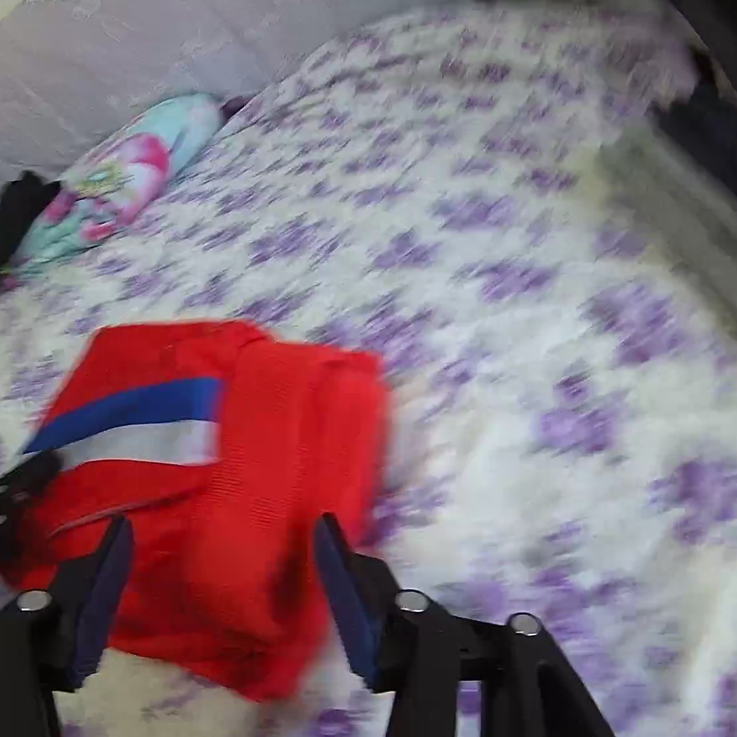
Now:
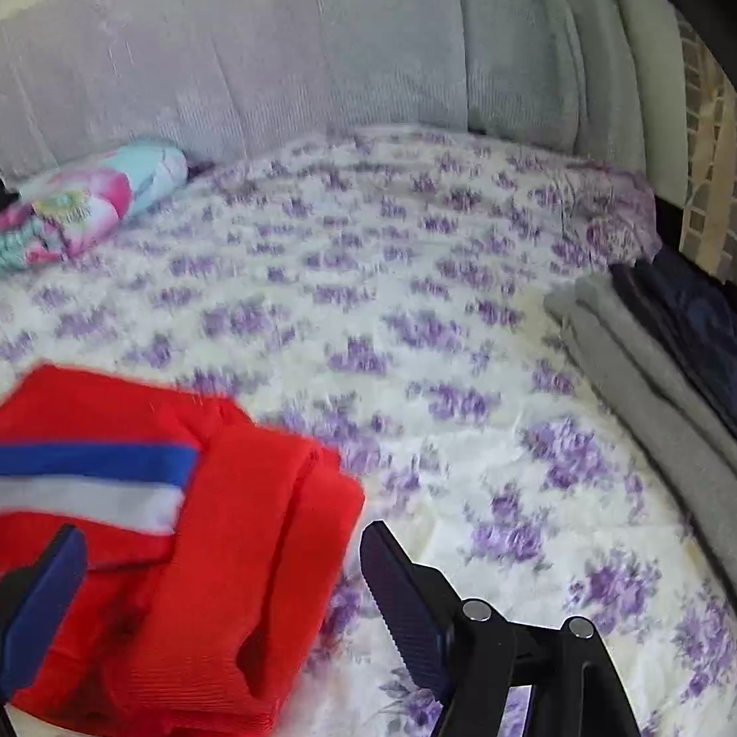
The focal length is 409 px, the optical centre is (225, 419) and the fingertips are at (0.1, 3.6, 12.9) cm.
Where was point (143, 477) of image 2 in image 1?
[177, 415]
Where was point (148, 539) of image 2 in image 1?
[186, 471]
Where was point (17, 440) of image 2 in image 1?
[82, 404]
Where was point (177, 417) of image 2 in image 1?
[198, 352]
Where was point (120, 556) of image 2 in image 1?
[165, 491]
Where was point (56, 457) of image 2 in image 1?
[111, 412]
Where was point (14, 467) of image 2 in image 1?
[82, 428]
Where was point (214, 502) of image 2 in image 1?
[236, 428]
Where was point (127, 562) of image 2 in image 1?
[170, 495]
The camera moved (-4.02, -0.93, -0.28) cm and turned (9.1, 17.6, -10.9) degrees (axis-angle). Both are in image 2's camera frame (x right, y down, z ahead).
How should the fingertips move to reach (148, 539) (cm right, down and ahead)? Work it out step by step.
Same point in image 1: (186, 471)
Lens distortion: small
Corrected for the turn = (186, 471) rotated by (-9.1, -17.6, 10.9) degrees = (30, 524)
Shift in x = 30 − 148 = -118 px
Pixels from centre = 30 − 225 = -195 px
Depth = (focal length × move right − pixels from centre × move ahead) / shift = (409 × (-4.02) − (-195) × (-0.28)) / (-118) = (-1644.18 − 54.6) / (-118) = -1698.78 / (-118) = 14.4 cm
Right of the camera ≈ -2.8 cm
Down from the camera ≈ 4.4 cm
Offset = (right, down, depth) − fingertips = (-2.8, 4.4, 14.4) − (0.1, 3.6, 12.9) = (-2.9, 0.8, 1.5) cm
Would the fingertips close on that exact spot? maybe
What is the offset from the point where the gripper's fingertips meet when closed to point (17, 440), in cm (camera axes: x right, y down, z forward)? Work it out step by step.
Same point in image 1: (82, 404)
Lens distortion: too large to triangulate
Depth ≈ 18.4 cm
Right of the camera ≈ -10.3 cm
Down from the camera ≈ 1.1 cm
Offset = (right, down, depth) − fingertips = (-10.3, 1.1, 18.4) − (0.1, 3.6, 12.9) = (-10.4, -2.5, 5.5) cm
Would the fingertips close on that exact spot? no
